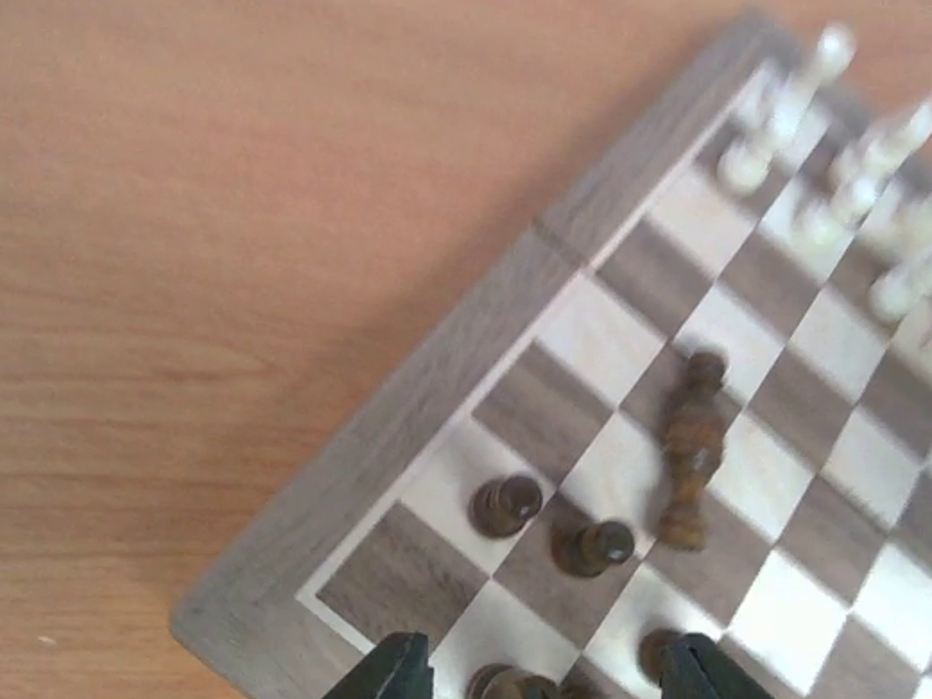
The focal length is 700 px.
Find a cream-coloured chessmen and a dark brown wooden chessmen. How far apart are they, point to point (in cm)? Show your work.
Cream-coloured chessmen: at (746, 165), depth ≈ 22.8 cm
Dark brown wooden chessmen: at (694, 434), depth ≈ 19.0 cm
Difference across the image ≈ 9.1 cm
Depth difference = 22.8 - 19.0 = 3.8 cm
Distance = √(difference across the image² + depth difference²) = √(9.1² + 3.8²) = 9.9 cm
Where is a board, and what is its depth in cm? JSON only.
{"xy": [916, 595], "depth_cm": 21.4}
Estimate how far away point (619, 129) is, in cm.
26.0
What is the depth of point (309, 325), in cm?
20.7
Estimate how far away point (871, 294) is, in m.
0.24
